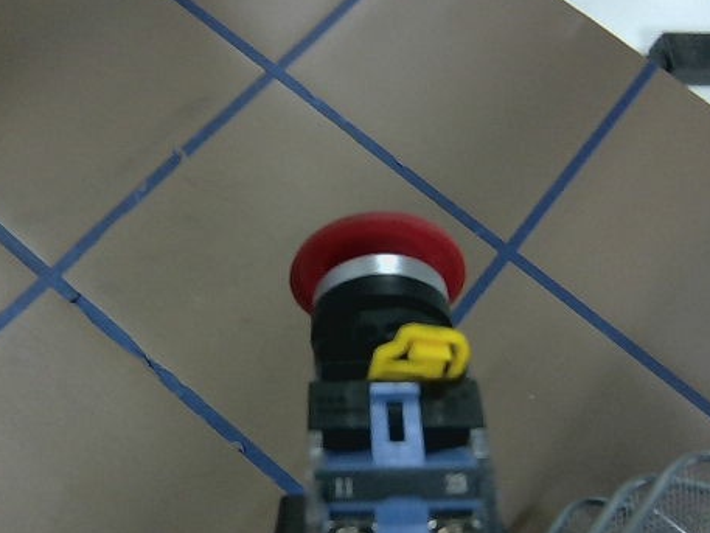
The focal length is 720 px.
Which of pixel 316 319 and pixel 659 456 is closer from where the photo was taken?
pixel 316 319

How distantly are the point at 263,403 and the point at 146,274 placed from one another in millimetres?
124

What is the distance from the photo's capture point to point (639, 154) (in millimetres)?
602

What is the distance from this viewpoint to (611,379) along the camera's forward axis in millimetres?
530

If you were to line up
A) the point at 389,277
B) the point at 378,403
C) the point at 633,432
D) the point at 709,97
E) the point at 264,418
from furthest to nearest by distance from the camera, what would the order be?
the point at 709,97 → the point at 633,432 → the point at 264,418 → the point at 389,277 → the point at 378,403

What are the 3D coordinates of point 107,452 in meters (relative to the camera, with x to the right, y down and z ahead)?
(-0.160, 0.121, 0.463)

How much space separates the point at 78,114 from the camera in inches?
21.40

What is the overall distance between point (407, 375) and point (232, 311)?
0.38 metres

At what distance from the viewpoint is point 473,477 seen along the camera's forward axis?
0.13 metres

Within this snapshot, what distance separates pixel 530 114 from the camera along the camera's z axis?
601mm

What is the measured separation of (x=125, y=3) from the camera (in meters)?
0.58

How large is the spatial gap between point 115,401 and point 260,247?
0.15 m

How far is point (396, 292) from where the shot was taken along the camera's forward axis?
157mm

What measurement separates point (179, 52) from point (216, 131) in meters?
0.08

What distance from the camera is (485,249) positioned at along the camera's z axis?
55.2 centimetres

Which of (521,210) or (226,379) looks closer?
(226,379)

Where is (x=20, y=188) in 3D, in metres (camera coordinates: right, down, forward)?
(-0.242, -0.056, 0.516)

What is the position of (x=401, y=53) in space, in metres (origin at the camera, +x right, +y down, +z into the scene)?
(0.039, -0.177, 0.605)

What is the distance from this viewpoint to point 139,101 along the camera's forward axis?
55.4cm

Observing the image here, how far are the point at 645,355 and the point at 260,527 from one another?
0.30m

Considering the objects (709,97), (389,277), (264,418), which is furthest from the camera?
(709,97)

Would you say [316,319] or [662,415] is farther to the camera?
[662,415]

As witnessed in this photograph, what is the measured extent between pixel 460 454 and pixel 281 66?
49.8cm
